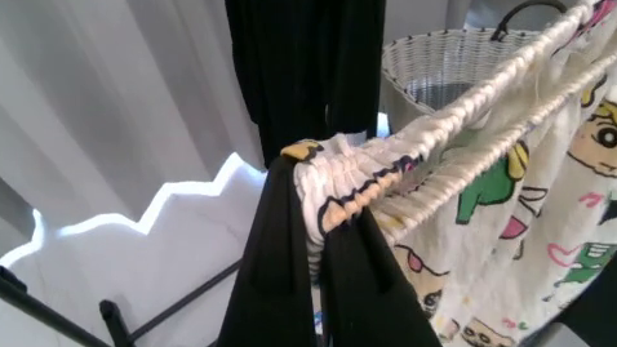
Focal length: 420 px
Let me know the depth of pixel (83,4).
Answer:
About 78.2 cm
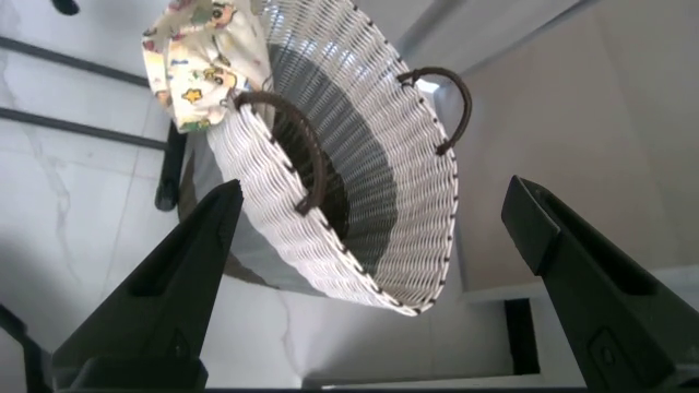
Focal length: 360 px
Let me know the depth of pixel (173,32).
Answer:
About 36.0 cm
